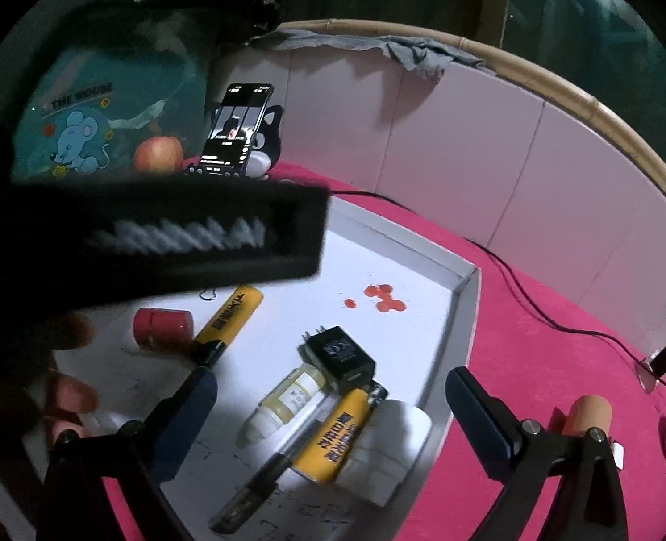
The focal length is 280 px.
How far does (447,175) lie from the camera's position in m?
0.355

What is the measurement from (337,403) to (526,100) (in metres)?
0.409

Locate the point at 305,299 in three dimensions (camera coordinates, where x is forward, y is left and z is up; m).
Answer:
(0.236, 0.024, -0.025)

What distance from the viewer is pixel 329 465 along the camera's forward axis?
124 millimetres

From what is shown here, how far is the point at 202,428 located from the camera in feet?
0.445

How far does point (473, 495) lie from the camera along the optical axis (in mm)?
121

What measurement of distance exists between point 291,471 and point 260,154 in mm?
388

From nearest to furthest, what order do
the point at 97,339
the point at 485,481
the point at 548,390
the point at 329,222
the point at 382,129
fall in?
1. the point at 485,481
2. the point at 97,339
3. the point at 548,390
4. the point at 329,222
5. the point at 382,129

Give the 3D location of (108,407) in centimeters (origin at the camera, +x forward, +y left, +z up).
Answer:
(12.3, 15.5, -9.1)

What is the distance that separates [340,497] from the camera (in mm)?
119

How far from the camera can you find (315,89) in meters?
0.379

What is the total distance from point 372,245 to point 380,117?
20.8cm

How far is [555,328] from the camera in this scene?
0.867 feet

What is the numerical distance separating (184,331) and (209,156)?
0.266 meters

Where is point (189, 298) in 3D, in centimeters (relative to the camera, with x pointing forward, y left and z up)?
(21.2, 12.3, -2.3)

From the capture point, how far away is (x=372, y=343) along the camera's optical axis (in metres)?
0.213

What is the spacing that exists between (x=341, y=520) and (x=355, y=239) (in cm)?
27.2

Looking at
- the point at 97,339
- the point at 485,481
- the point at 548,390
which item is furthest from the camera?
the point at 548,390

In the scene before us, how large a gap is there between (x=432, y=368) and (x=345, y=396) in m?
0.082

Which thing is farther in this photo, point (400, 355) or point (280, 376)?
point (400, 355)

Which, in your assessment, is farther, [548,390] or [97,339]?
[548,390]

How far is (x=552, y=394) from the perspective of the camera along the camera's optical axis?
18.8 centimetres

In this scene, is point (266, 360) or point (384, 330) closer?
point (266, 360)
